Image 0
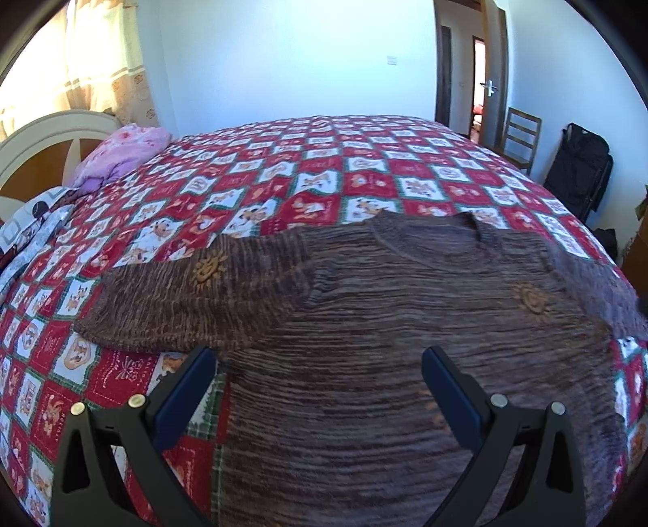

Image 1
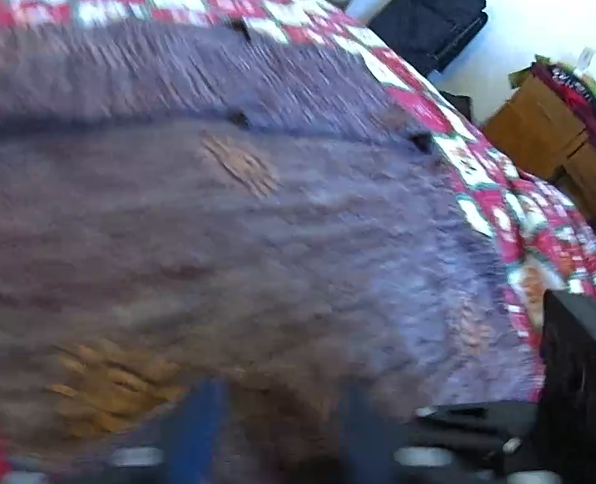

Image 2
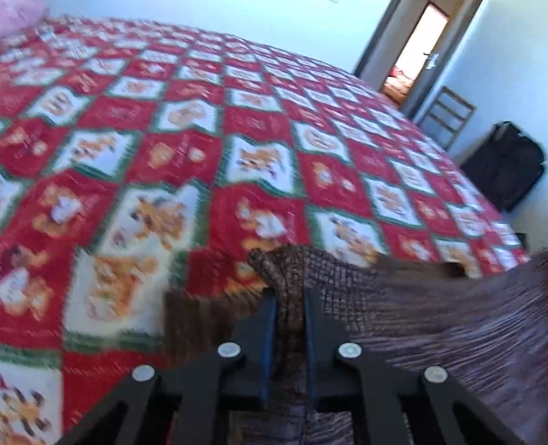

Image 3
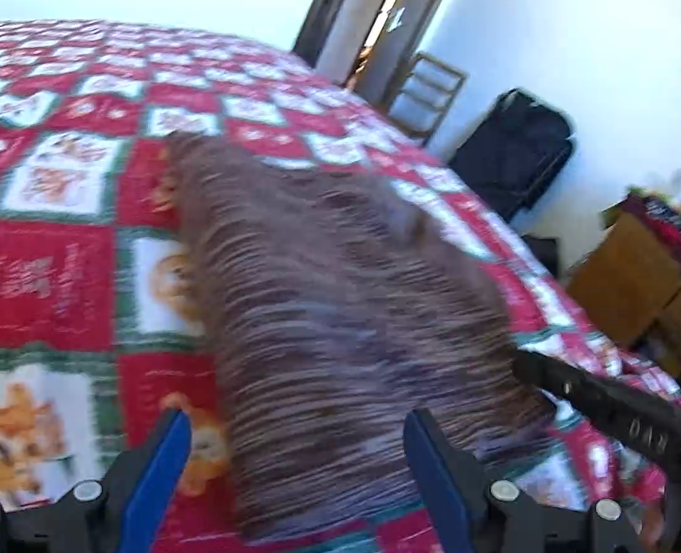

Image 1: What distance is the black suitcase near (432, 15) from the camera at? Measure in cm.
174.0 centimeters

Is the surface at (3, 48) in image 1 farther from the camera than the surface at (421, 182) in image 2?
no

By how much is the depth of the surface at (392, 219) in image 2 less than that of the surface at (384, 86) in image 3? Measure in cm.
195.1 centimeters

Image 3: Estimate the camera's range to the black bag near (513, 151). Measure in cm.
180.5 centimeters

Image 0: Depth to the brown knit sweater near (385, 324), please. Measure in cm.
19.7 centimeters

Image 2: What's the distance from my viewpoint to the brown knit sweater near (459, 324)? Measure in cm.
14.5 centimeters

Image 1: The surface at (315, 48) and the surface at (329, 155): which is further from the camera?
the surface at (315, 48)

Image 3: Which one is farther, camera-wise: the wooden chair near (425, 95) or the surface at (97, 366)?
the wooden chair near (425, 95)

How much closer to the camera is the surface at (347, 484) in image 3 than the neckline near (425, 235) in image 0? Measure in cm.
14.7 centimeters

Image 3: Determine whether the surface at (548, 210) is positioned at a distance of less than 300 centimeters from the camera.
yes

